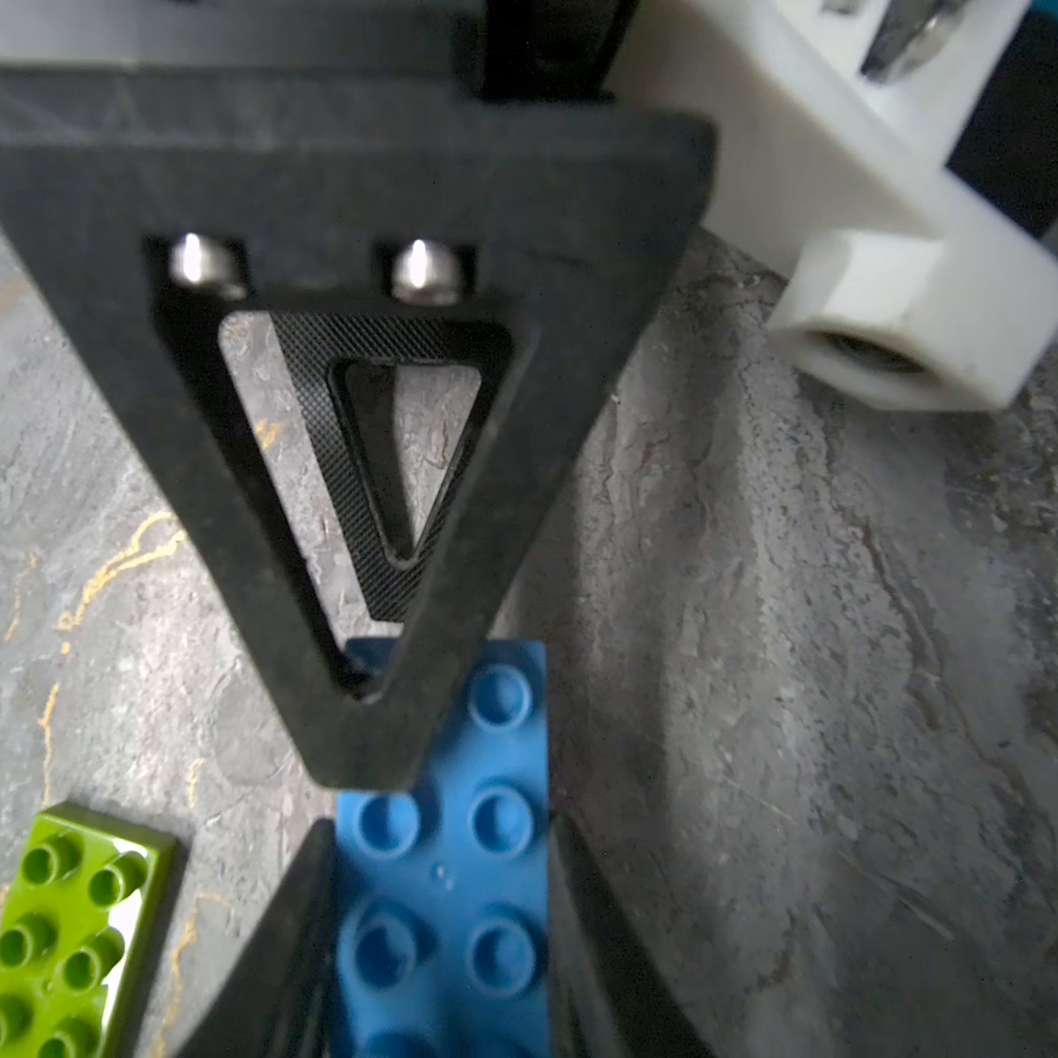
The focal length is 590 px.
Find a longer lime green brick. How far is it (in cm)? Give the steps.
Location: (63, 975)
Endpoints: (0, 925), (145, 969)
Span in the image = √((145 − 0)² + (969 − 925)²) = 152 px
Actual span ≈ 3.2 cm
Depth = focal length × actual span / span in the image = 590 × 3.2 / 152 = 12.4 cm
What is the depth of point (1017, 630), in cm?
14.5
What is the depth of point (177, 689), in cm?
14.8
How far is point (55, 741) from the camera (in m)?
0.147
